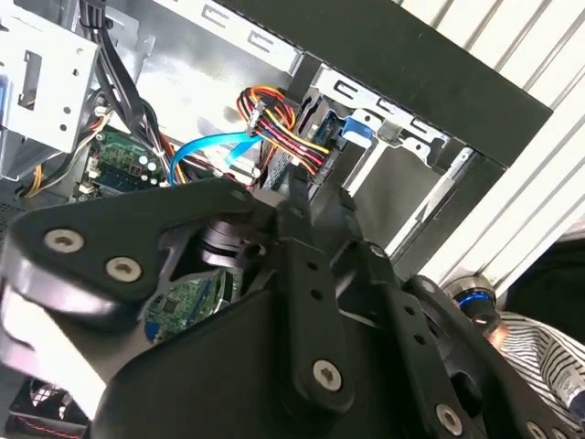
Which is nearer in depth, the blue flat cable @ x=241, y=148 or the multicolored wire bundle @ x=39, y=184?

the blue flat cable

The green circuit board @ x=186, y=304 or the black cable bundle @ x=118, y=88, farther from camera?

the green circuit board

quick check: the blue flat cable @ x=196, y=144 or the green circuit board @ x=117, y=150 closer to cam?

the blue flat cable

